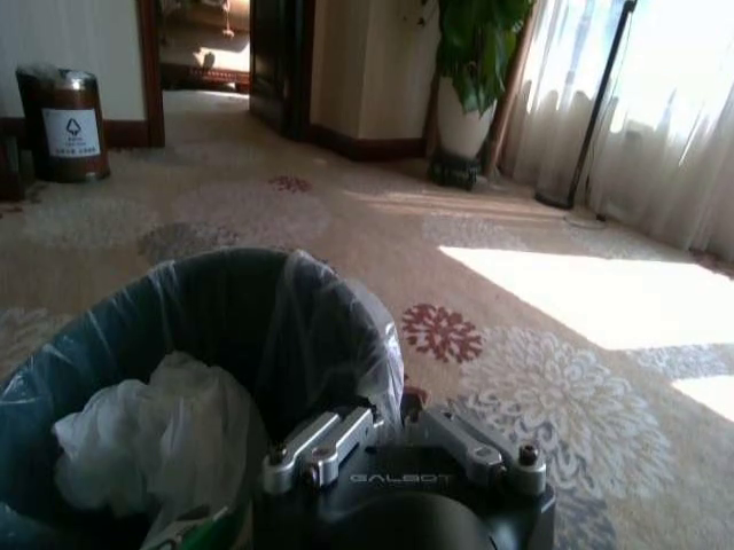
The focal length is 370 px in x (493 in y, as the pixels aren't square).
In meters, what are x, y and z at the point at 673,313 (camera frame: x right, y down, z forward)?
(1.015, 0.078, 1.235)

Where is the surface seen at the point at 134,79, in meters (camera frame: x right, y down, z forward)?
(-1.067, -0.690, 1.677)

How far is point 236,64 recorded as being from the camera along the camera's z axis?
3341 mm

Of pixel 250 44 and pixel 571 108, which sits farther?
pixel 250 44

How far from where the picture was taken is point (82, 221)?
112.4 cm

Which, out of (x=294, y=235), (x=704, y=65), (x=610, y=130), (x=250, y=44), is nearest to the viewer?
(x=294, y=235)

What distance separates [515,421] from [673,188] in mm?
1737

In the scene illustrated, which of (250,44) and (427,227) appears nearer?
(427,227)

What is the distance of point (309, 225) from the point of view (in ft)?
4.480

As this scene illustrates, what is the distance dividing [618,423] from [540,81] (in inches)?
77.19

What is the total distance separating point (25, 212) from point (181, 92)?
7.564 ft

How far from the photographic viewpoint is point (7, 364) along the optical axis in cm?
66.6

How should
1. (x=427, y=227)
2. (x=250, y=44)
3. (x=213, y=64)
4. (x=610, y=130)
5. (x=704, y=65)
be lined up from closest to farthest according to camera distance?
(x=427, y=227)
(x=704, y=65)
(x=610, y=130)
(x=250, y=44)
(x=213, y=64)

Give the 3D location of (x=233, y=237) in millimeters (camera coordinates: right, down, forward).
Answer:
(-439, -107, 1195)

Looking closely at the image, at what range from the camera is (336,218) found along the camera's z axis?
4.788 feet

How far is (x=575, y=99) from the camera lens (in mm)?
2154

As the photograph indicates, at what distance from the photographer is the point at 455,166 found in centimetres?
206.4

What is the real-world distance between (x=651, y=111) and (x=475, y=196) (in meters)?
0.938

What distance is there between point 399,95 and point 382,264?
1.369m

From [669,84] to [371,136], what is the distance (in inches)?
60.31

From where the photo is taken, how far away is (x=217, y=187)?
59.89 inches

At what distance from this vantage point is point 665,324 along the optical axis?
3.797 ft

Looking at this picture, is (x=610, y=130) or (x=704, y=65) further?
(x=610, y=130)
